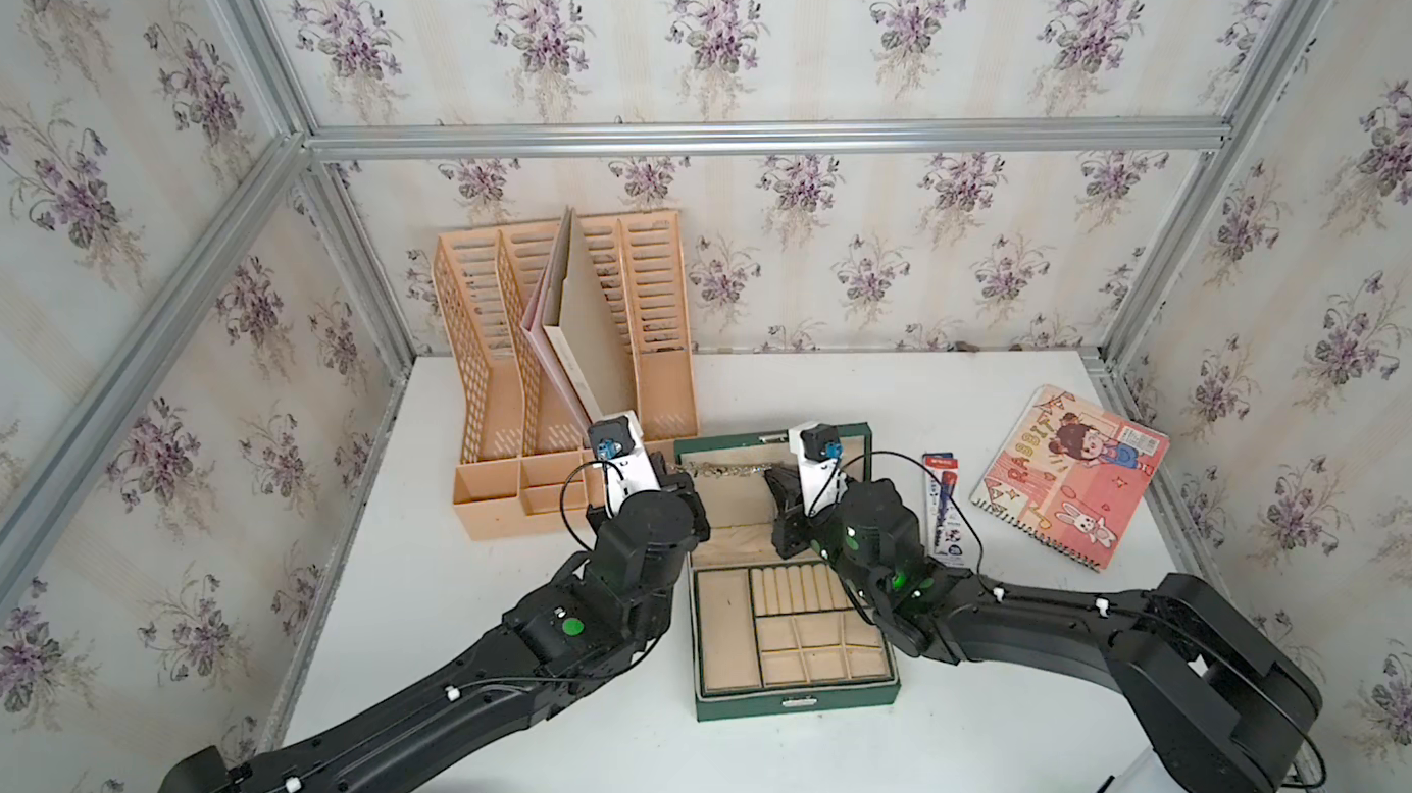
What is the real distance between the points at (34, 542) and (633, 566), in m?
0.46
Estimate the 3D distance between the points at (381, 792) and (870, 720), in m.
0.56
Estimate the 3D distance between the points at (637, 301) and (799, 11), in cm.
44.9
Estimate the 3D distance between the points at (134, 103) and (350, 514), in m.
0.57
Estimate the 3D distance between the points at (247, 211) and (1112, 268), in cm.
117.9
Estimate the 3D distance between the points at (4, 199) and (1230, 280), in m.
1.33
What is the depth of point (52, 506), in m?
0.58
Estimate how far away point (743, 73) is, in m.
0.94
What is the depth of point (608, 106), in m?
0.97
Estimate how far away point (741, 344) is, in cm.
126.7
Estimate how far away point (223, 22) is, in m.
0.82
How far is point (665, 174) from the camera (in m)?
1.05
